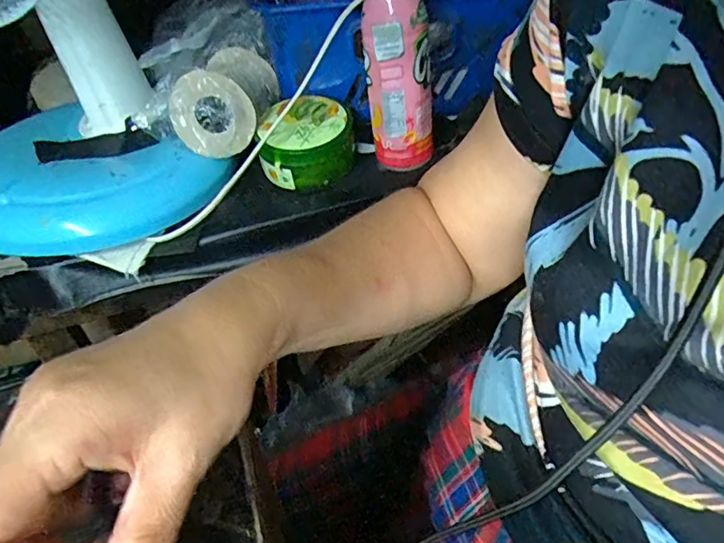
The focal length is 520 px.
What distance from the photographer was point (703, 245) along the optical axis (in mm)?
188

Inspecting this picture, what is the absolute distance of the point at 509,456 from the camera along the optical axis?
0.876 ft

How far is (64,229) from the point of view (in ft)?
1.602

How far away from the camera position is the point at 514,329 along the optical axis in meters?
0.323

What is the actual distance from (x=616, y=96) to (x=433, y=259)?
0.144 metres

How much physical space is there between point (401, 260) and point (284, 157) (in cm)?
26.2

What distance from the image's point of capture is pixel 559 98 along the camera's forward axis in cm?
23.3

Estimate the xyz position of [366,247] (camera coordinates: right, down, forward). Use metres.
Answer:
(0.003, -0.014, 0.293)

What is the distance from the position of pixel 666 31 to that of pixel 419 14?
305 millimetres

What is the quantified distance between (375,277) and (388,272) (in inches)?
0.42

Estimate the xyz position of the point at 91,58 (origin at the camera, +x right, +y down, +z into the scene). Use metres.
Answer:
(-0.286, -0.226, 0.551)

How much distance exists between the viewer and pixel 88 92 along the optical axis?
579mm

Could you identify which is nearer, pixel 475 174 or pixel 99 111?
pixel 475 174

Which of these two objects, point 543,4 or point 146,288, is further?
point 146,288

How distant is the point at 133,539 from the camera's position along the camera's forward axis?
16.9 centimetres

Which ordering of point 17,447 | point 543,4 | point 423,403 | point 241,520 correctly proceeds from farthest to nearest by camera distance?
point 423,403, point 543,4, point 241,520, point 17,447

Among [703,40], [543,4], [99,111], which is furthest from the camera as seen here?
[99,111]

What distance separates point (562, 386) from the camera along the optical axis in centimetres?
24.5

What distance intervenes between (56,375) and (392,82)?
1.328 feet

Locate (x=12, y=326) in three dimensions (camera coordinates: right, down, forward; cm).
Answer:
(-35.4, 5.6, 52.7)

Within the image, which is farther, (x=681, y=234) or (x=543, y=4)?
(x=543, y=4)

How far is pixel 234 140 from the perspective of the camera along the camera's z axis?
532 mm

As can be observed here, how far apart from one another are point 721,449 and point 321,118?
455 millimetres
